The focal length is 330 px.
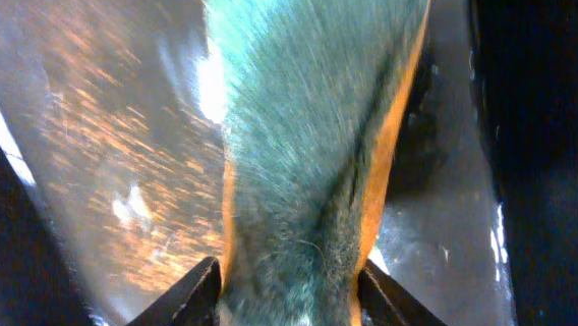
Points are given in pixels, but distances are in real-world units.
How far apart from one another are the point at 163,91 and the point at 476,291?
0.441 ft

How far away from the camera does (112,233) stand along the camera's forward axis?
0.138m

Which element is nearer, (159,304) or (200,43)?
(159,304)

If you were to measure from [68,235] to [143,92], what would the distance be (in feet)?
0.242

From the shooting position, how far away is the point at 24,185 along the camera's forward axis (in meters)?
0.131

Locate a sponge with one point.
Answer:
(309, 146)

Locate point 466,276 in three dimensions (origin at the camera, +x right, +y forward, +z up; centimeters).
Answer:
(6.5, 12.1, -4.1)

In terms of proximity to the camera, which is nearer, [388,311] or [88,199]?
[388,311]

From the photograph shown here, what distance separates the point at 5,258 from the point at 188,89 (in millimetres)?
95

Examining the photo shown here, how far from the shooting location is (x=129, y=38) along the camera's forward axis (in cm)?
10.9

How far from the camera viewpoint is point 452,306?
0.411 feet

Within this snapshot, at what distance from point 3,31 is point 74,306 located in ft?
0.368

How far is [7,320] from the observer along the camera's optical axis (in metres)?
0.122

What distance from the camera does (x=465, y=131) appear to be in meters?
0.104

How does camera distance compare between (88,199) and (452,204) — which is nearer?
(452,204)

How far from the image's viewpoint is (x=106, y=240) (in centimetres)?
13.9

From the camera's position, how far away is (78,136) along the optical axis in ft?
0.411

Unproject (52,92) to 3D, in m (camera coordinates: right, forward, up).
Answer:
(-0.088, 0.120, 0.026)
